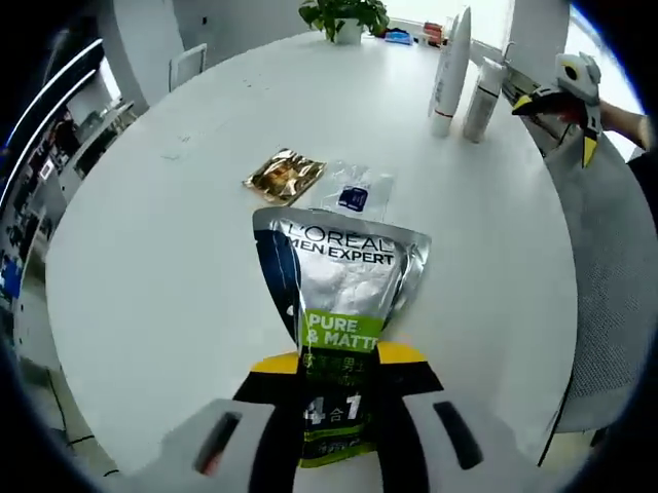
Estimate, in the real 3D scene, the distance from the surface at x=486, y=258 to the surface at x=491, y=137. No need to be exact. -> 244 mm
depth from camera for the surface at x=472, y=98
No need to be exact. -> 191 mm
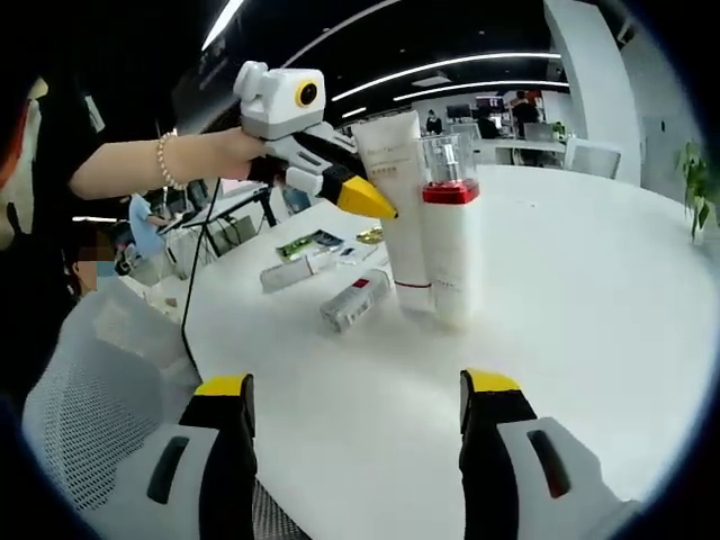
Estimate, in the real 3D scene, the distance from the surface at x=162, y=353 to the surface at x=203, y=219. No need to be exact. -> 517 mm
depth from camera for the surface at x=504, y=204
No need to be exact. -> 437 mm
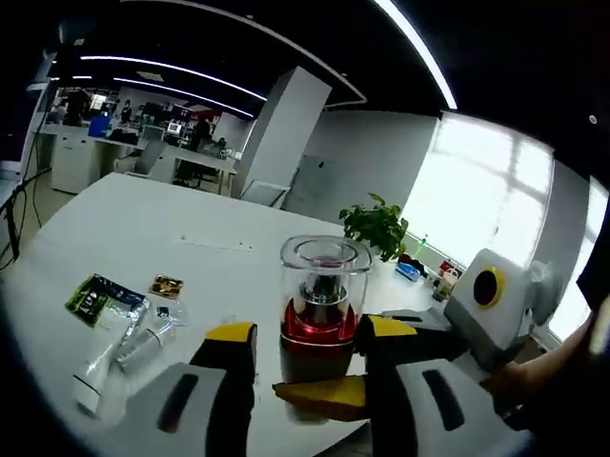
Estimate, in the real 3D scene, the distance from the surface at x=384, y=289 to the surface at x=222, y=213. No need to be exact. -> 778 mm
depth from camera for the surface at x=288, y=90
No need to be exact. -> 2431 mm
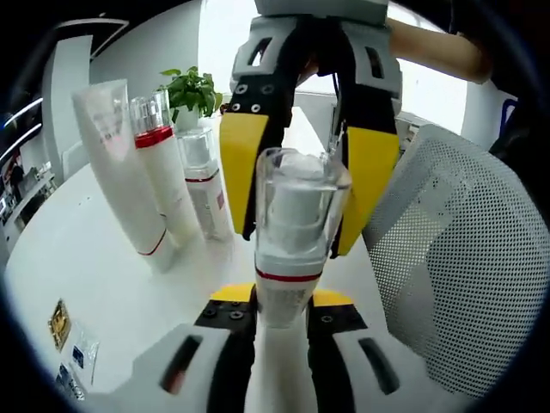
Estimate, in the real 3D scene, the distance from the surface at x=419, y=144 to the surface at x=249, y=184. No need to be exact. -> 204 mm
depth from camera for the surface at x=148, y=86
No need to be exact. -> 1663 mm
